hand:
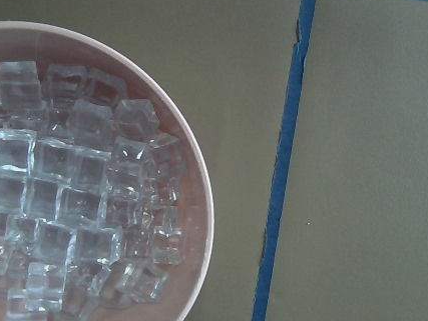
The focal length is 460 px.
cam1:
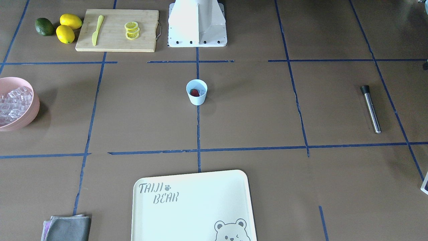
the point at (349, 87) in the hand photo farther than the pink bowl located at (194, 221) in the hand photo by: 5 centimeters
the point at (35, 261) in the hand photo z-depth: 29 centimeters
